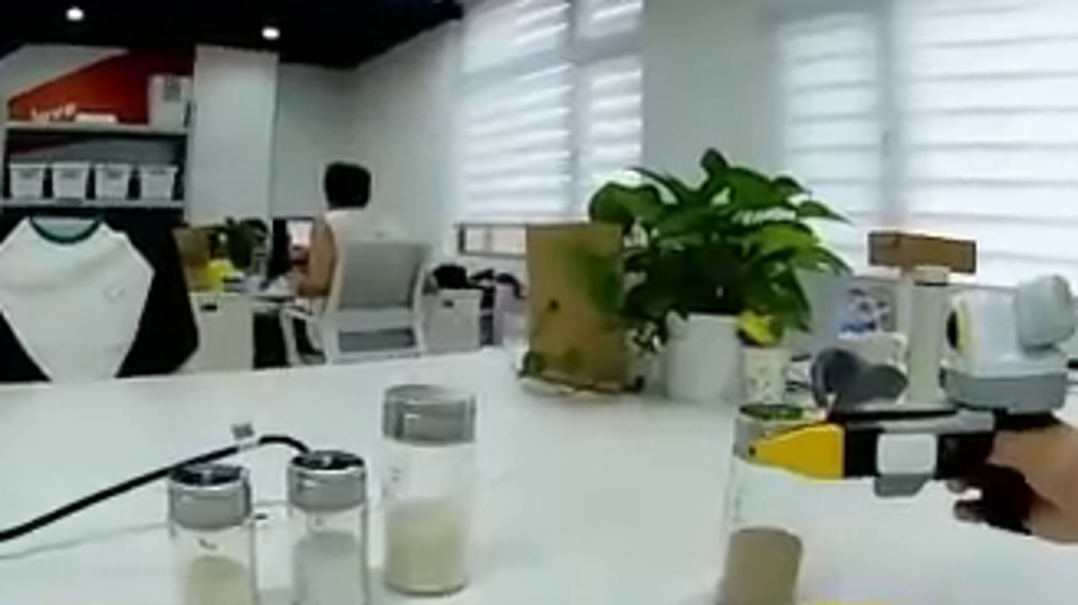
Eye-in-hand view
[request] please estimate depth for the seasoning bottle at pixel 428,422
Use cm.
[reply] The z-distance from the camera to the seasoning bottle at pixel 428,422 is 38.3 centimeters.
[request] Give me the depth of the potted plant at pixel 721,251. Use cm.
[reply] In camera coordinates, the potted plant at pixel 721,251 has a depth of 87.9 centimeters.
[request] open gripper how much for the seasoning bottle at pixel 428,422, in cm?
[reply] To grasp the seasoning bottle at pixel 428,422, the gripper must open about 5.0 centimeters.
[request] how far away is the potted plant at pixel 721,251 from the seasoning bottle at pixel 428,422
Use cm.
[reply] The estimated distance from the potted plant at pixel 721,251 to the seasoning bottle at pixel 428,422 is 63.0 centimeters.
